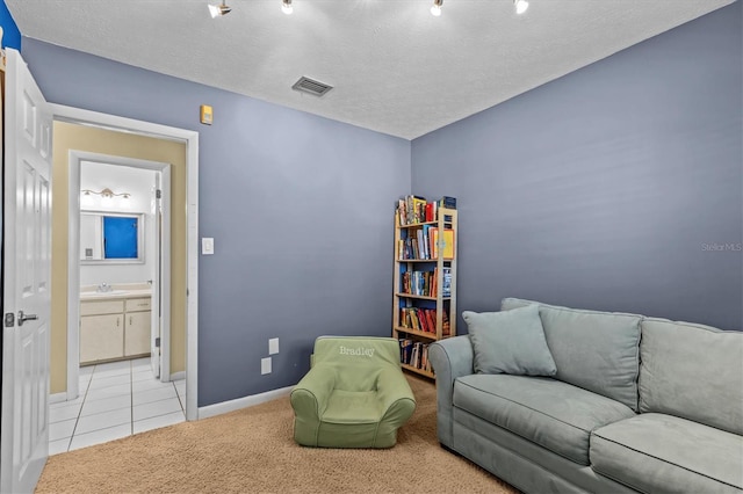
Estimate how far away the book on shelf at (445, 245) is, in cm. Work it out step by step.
Edge pixels: (434, 227), (434, 259)
Actual size ≈ 29.7 cm
Size in the image = 259 − 227 = 32 px
Focal length ≈ 360 px
Distance from the camera = focal length × actual size ÷ size in the image = 360 × 29.7 ÷ 32 = 334.1 cm
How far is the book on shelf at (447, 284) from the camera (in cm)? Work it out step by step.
Edge pixels: (447, 267), (446, 297)
Actual size ≈ 27.2 cm
Size in the image = √((447 − 446)² + (297 − 267)²) = 30 px
Distance from the camera = focal length × actual size ÷ size in the image = 360 × 27.2 ÷ 30 = 326.4 cm
